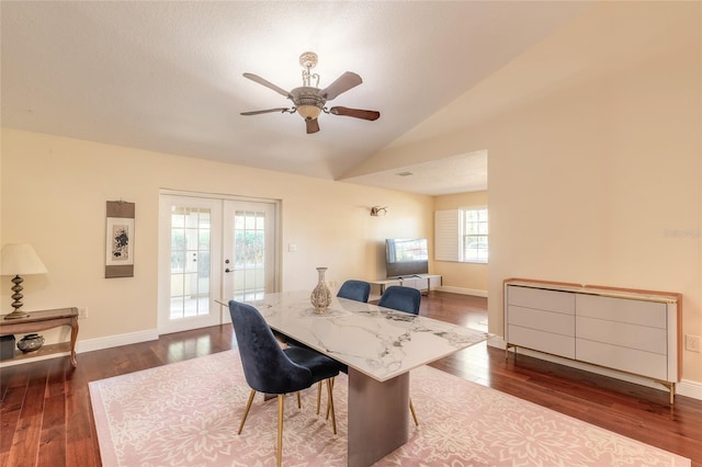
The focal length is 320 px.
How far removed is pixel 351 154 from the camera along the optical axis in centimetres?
508

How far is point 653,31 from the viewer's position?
8.39 ft

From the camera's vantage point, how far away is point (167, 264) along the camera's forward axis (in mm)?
4281

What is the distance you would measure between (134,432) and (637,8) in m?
4.79

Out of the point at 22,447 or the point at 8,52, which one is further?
the point at 8,52

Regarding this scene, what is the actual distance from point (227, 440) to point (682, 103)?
14.2 feet

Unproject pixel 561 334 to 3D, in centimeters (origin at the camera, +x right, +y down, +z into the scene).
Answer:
(202, 98, 304)

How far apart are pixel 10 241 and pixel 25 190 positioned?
541 millimetres

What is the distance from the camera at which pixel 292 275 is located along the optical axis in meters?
5.28

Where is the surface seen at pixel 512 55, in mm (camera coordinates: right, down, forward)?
(1554, -1712, 3031)

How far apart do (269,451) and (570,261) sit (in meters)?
3.20

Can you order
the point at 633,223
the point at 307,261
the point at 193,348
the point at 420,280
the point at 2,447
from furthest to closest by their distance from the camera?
the point at 420,280 > the point at 307,261 > the point at 193,348 > the point at 633,223 > the point at 2,447

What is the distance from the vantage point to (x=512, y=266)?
12.0 feet

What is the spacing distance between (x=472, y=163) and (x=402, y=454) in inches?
156

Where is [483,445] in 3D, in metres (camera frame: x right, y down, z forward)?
(0.83, 1.33, 1.97)

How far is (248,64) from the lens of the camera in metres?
2.79

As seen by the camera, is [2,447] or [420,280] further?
[420,280]

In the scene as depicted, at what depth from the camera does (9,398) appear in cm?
254

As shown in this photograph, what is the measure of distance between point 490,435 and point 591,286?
1928 millimetres

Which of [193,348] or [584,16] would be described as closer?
[584,16]

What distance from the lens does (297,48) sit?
2.64 metres

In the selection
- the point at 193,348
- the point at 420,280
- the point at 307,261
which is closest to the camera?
the point at 193,348

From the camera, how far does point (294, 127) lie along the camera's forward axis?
4.04m
